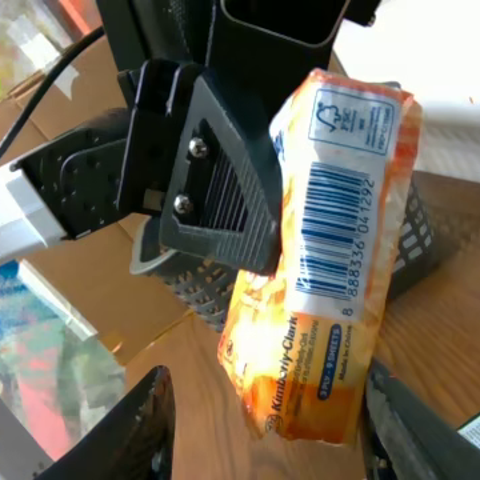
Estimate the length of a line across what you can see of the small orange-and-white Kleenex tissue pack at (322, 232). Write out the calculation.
True size: about 7.5 cm
Edge pixels: (277, 432), (357, 81)
Size in the image = sqrt((357 - 277)^2 + (432 - 81)^2) = 360 px
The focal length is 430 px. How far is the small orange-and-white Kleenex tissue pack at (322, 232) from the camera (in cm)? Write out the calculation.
Depth = focal length * true size / size in the image = 430 * 7.5 / 360 = 9.0 cm
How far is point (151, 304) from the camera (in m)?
1.03
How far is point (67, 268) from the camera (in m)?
0.96
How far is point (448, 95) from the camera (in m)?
0.73
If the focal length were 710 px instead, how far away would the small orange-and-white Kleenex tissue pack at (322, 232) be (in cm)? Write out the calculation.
Depth = focal length * true size / size in the image = 710 * 7.5 / 360 = 14.8 cm
